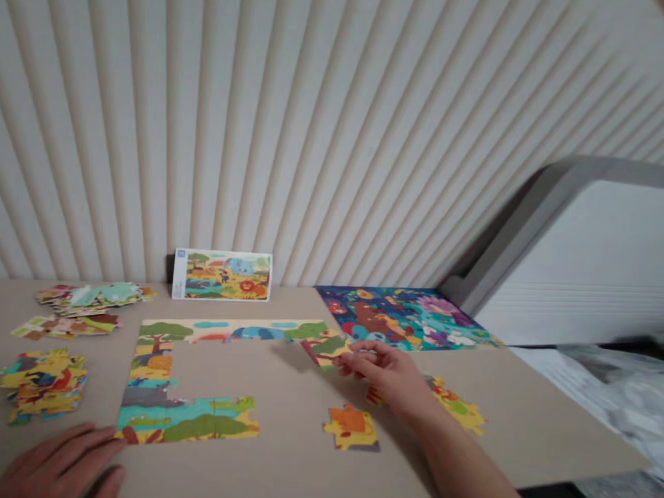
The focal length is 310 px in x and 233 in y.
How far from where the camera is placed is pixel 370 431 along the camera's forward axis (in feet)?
1.189

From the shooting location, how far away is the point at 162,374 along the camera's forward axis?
0.338 m

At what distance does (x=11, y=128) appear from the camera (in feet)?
3.001

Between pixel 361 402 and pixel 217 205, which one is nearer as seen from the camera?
pixel 361 402

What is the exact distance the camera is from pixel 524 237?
0.671m

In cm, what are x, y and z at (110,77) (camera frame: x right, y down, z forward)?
(-69.1, -72.1, 91.1)

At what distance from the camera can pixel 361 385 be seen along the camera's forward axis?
0.421 m

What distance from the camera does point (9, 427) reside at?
0.220 m

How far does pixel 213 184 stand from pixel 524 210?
0.957 meters

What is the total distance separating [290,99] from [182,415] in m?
1.160

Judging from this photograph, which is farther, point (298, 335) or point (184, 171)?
point (184, 171)

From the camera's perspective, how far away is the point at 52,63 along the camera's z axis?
33.80 inches

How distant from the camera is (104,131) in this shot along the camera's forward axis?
0.991 meters

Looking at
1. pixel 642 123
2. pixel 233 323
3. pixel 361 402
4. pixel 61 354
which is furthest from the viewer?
pixel 642 123

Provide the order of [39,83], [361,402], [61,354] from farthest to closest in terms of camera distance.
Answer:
[39,83]
[361,402]
[61,354]

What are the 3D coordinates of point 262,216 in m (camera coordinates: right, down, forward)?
(-0.290, -0.179, 1.265)

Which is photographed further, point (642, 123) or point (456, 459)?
point (642, 123)

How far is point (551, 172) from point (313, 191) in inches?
28.88

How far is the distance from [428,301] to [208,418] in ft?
1.782

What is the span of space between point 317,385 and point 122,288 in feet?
1.186

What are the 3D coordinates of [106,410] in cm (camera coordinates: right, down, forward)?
(-24.3, 23.5, 27.2)

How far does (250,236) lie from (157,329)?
92.0cm

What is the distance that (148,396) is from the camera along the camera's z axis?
0.303m
